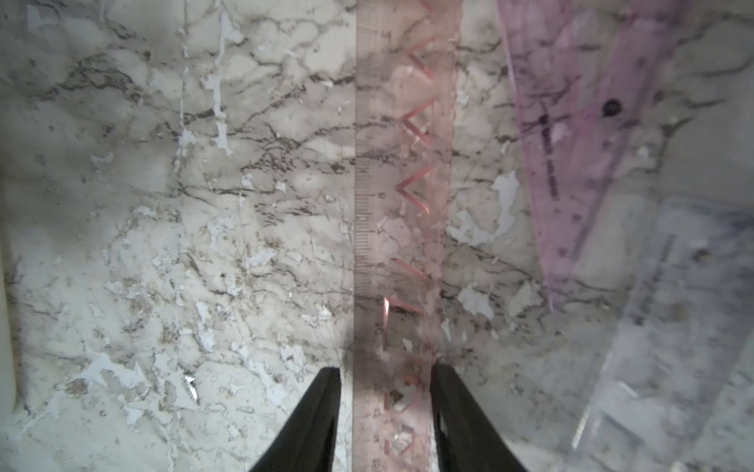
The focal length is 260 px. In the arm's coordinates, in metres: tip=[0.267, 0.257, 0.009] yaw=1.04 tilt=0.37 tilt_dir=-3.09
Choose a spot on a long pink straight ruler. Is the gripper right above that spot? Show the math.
Long pink straight ruler: pixel (407, 32)
Going straight down, the gripper lands at: (384, 372)
Error right in the picture ~ 0.007 m
Error up in the picture ~ 0.109 m
Picture right, in the arm's axes = (cos(yaw), sin(yaw)) = (cos(1.04), sin(1.04)) = (0.506, 0.862)
Picture up, in the arm's axes = (-sin(yaw), cos(yaw)) = (-0.862, 0.506)
Move = error right * picture right + error up * picture up = 0.007 * (0.506, 0.862) + 0.109 * (-0.862, 0.506) = (-0.090, 0.061) m
New position = tip + move = (0.267, 0.257) + (-0.090, 0.061) = (0.177, 0.318) m
Distance to move = sqrt((-0.090)**2 + 0.061**2) = 0.109 m
Lined up (within 0.02 m)? 0.109 >= 0.02, so no
